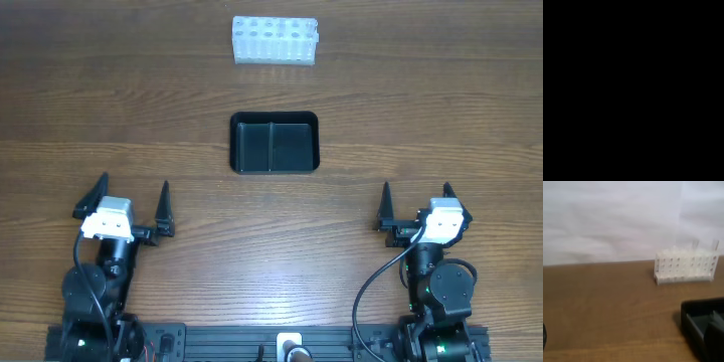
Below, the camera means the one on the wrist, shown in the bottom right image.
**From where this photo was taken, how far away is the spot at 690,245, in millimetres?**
671 mm

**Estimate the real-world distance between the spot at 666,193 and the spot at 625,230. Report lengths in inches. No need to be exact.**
7 in

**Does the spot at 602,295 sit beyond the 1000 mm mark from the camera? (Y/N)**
N

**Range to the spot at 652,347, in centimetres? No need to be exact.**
31 cm

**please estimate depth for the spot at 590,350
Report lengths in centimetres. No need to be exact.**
29 cm

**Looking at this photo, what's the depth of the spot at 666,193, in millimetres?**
568 mm

